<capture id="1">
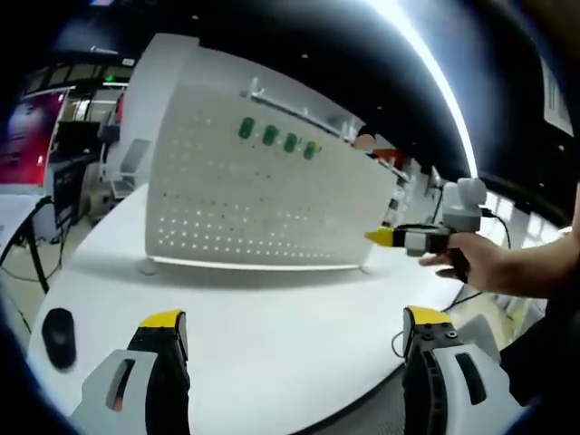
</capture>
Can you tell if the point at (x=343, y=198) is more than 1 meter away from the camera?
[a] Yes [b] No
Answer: b
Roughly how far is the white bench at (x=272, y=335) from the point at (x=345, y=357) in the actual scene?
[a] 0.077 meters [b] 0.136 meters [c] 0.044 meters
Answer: b
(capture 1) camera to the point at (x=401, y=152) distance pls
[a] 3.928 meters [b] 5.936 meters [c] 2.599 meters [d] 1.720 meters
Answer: a
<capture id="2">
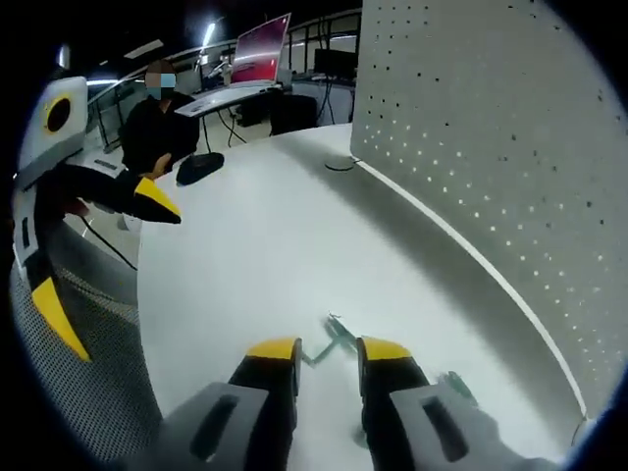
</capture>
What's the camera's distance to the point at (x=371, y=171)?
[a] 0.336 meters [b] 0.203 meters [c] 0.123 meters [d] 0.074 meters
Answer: a
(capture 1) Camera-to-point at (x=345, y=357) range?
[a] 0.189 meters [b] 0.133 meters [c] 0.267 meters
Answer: c
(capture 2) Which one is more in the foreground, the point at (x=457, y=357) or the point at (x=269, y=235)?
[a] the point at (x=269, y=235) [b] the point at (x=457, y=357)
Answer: b
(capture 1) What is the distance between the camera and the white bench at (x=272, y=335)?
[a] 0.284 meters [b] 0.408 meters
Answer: a
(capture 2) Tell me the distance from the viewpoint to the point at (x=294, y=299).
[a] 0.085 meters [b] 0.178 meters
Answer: b
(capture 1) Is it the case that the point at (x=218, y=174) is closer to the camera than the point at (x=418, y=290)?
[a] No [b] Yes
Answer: b
